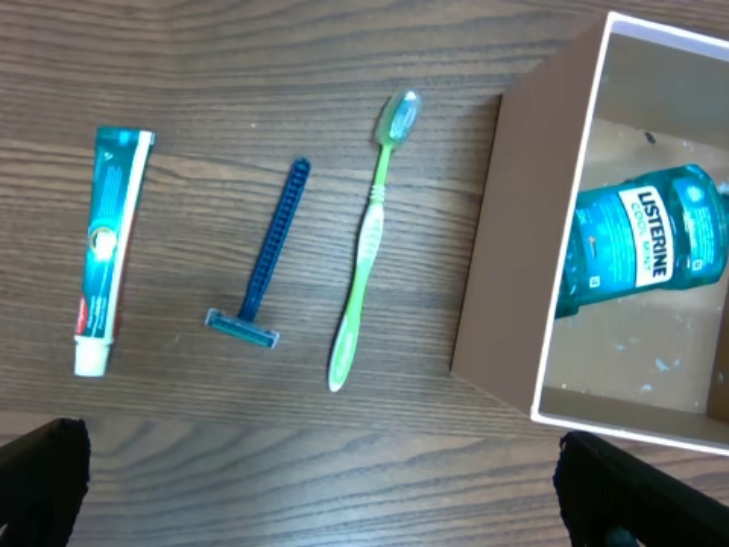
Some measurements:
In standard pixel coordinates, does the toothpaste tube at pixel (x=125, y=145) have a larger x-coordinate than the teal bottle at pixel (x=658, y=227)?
No
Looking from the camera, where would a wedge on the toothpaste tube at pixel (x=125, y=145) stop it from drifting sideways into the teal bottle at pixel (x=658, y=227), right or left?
Right
